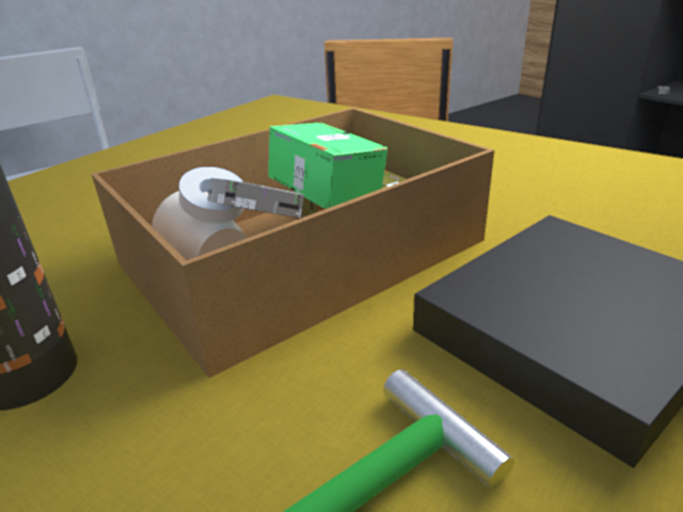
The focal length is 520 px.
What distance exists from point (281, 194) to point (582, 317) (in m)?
0.297

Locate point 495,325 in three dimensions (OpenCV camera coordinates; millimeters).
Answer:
(132, 60, 445)

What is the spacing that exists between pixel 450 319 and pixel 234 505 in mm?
232

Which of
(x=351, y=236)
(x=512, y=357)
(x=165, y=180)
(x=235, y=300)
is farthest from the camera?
(x=165, y=180)

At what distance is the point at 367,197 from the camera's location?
50.3cm

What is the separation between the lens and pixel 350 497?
33.9 centimetres

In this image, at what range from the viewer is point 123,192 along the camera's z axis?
612 millimetres

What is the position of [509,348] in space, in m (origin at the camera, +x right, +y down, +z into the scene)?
(0.136, 0.075, 0.422)

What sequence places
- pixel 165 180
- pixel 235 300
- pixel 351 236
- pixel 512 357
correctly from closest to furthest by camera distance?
1. pixel 512 357
2. pixel 235 300
3. pixel 351 236
4. pixel 165 180

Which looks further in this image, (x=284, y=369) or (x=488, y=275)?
(x=488, y=275)

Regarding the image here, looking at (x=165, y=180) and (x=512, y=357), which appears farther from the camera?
(x=165, y=180)

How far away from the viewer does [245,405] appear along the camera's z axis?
439 mm

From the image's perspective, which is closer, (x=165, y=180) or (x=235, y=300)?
(x=235, y=300)

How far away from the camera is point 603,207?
0.727 metres

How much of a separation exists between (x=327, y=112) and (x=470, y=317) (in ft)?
2.772

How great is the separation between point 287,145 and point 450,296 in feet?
0.842

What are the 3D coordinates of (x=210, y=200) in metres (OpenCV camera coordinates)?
(-0.132, -0.057, 0.526)

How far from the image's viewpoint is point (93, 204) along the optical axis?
80.7 centimetres

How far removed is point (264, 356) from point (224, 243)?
13.7 cm

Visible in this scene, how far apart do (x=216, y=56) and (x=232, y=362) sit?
253.8cm

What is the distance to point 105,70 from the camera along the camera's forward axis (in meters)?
2.402

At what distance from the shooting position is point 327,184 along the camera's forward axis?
0.550m

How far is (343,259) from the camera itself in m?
0.515
